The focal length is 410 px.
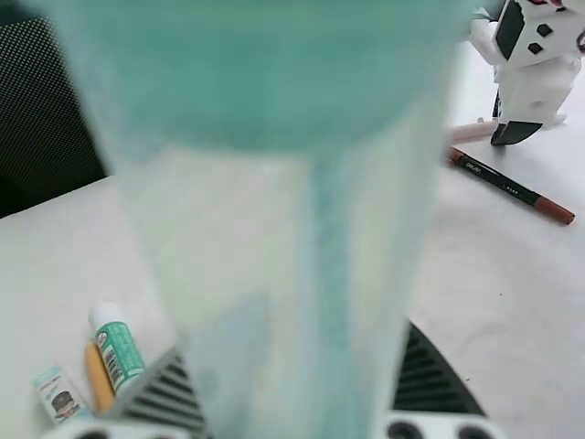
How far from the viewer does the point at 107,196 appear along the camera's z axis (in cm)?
39.0

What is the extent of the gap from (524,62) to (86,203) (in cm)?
37.6

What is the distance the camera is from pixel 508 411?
0.189m

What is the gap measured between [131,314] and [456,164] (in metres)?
0.275

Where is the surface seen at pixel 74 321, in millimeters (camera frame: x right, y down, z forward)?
(-141, 66, 269)

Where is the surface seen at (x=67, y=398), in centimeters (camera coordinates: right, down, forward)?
(-11.3, 8.9, 20.7)

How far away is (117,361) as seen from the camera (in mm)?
215

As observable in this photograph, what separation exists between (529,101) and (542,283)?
14.0 cm

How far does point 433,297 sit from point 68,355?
221 mm

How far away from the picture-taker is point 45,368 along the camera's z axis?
243 millimetres

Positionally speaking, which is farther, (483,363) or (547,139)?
(547,139)

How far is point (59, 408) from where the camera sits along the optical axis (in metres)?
0.203

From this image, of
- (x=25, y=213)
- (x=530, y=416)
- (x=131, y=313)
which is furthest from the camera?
(x=25, y=213)

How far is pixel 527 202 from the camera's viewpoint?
0.294 m

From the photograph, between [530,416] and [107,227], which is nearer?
[530,416]

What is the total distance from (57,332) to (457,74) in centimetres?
47.1

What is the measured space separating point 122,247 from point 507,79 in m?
0.315

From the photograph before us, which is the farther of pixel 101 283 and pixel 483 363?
pixel 101 283

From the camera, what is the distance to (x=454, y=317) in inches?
9.18

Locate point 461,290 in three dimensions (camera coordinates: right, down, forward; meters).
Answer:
(0.100, 0.042, 0.247)

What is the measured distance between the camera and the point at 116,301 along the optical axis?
0.277 meters

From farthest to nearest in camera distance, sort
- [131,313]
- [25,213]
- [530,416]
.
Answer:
[25,213] > [131,313] > [530,416]

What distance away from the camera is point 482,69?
0.485 m
